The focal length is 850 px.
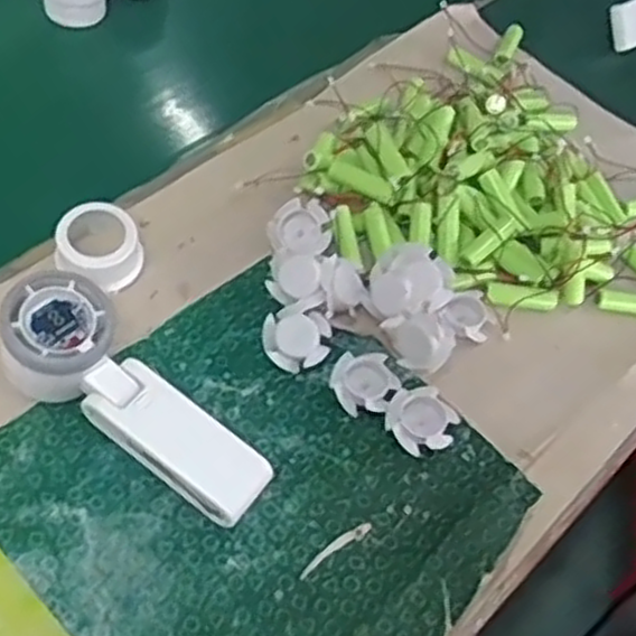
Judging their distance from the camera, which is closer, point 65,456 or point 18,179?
point 65,456

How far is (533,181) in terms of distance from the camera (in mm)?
607

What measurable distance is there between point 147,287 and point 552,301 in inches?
10.42

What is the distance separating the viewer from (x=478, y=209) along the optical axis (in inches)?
23.12

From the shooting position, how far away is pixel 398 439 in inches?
19.61

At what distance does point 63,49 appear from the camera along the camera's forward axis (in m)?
0.719

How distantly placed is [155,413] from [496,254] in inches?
10.36

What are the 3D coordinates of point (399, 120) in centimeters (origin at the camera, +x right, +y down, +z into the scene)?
(5.7, -13.8, 61.1)

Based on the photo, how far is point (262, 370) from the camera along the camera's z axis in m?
0.515

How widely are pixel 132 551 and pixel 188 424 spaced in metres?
0.072

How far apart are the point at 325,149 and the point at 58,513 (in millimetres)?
311

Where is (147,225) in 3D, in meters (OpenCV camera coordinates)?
(-0.112, -0.061, 0.562)

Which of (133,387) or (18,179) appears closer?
(133,387)

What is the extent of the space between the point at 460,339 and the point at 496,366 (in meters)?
0.029

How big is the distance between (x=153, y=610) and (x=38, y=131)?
481 millimetres

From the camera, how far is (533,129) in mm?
648

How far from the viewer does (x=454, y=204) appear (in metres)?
0.577

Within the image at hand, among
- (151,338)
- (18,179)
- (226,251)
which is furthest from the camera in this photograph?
(18,179)

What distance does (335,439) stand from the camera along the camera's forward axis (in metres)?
0.496

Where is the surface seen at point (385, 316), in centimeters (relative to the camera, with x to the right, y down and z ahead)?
(4.2, -0.1, 53.6)

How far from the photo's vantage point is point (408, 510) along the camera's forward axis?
0.476 metres

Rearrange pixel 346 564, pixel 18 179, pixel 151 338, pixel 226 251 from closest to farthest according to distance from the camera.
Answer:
pixel 346 564
pixel 151 338
pixel 226 251
pixel 18 179

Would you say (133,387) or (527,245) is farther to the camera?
(527,245)
